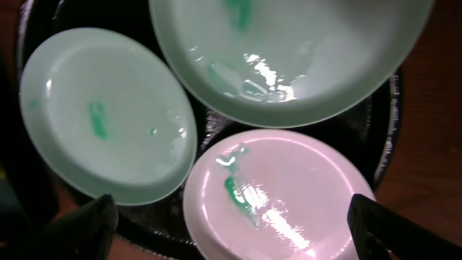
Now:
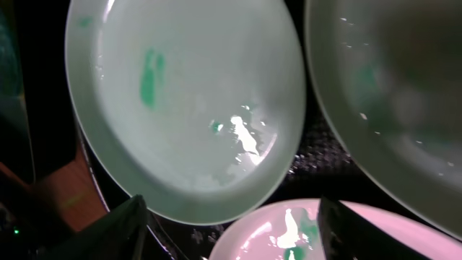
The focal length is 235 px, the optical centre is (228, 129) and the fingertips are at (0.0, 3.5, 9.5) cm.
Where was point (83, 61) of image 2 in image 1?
[43, 130]
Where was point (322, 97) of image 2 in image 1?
[195, 91]
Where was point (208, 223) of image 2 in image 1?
[172, 191]
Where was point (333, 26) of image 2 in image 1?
[184, 55]
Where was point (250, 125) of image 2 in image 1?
[170, 121]
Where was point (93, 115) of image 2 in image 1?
[66, 164]
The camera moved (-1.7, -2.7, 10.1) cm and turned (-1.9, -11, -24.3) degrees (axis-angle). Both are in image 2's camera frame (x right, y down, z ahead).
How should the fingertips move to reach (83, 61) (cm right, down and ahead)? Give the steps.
In image 1: (43, 130)
Lens distortion: small
With the camera's turn undone = (43, 130) rotated by (1.9, 11, 24.3) degrees = (121, 64)
Disparity in x = 121 - 83 = 38 px
Pixels from centre = 121 - 228 = -107 px
Depth = (focal length * move right - pixels from centre * move ahead) / disparity = (235 * (-1.7) - (-107) * 10.1) / 38 = (-399.5 - (-1080.7)) / 38 = 681.2 / 38 = 17.9 cm
Right of the camera ~ -11.2 cm
Down from the camera ~ -5.2 cm
Offset = (right, down, depth) - fingertips = (-11.2, -5.2, 17.9) - (0.0, 3.5, 9.5) = (-11.2, -8.7, 8.4) cm
Would the fingertips close on that exact spot? no
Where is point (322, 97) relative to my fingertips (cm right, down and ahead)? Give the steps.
In image 1: (195, 91)
Lens distortion: small
With the camera's turn undone = (195, 91) rotated by (1.9, 11, 24.3) degrees = (259, 82)
Disparity in x = 259 - 322 = -63 px
Pixels from centre = 259 - 228 = 31 px
Depth = (focal length * move right - pixels from centre * move ahead) / disparity = (235 * (-1.7) - 31 * 10.1) / (-63) = (-399.5 - 313.1) / (-63) = -712.6 / (-63) = 11.3 cm
Right of the camera = (x - centre x) * depth / focal length = (322 - 228) * 11.3 / 235 = 4.5 cm
Down from the camera = (y - centre y) * depth / focal length = (97 - 129) * 11.3 / 235 = -1.5 cm
Offset = (right, down, depth) - fingertips = (4.5, -1.5, 11.3) - (0.0, 3.5, 9.5) = (4.5, -5.0, 1.8) cm
Would the fingertips close on that exact spot? no
